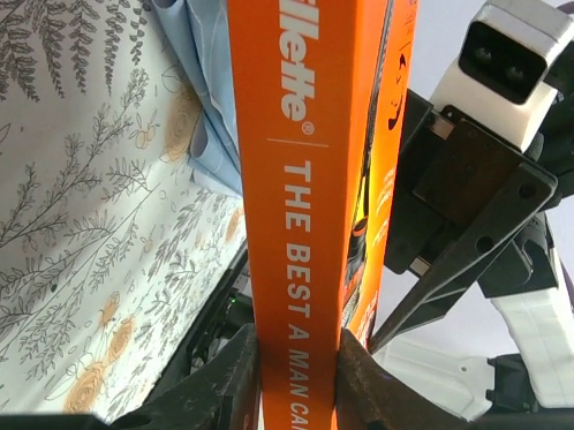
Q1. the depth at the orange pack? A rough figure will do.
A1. Roughly 78 mm.

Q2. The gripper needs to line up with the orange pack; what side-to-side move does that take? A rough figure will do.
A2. Right by 5 mm.

